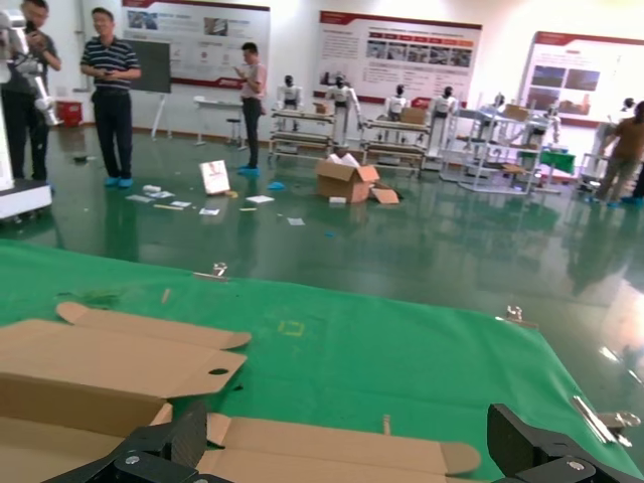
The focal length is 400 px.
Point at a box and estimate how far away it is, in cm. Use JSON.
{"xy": [338, 180], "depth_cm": 437.7}
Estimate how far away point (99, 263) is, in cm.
79.9
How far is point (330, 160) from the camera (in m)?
4.35
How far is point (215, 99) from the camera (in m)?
6.02
